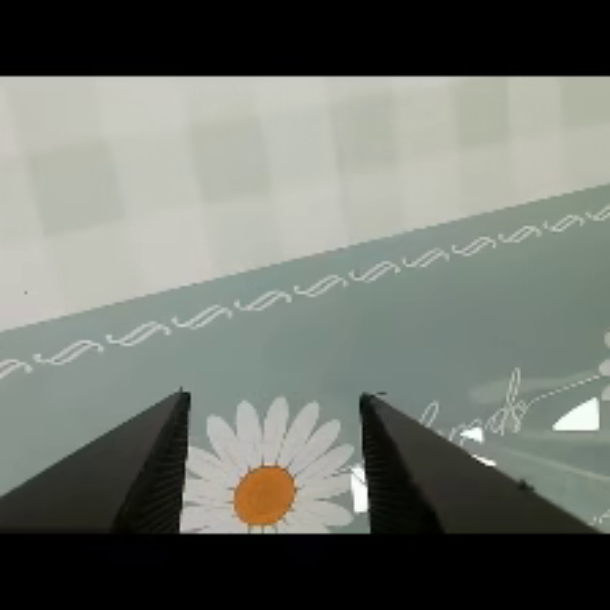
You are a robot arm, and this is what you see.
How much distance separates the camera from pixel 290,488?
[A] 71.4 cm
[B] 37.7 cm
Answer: B
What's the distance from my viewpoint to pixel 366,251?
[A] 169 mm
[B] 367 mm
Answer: B
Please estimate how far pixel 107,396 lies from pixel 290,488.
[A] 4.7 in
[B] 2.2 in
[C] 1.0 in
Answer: A
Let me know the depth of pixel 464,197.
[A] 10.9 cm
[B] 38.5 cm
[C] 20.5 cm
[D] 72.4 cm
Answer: B
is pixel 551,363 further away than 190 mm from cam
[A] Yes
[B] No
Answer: A
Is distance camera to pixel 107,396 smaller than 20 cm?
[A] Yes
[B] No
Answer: B
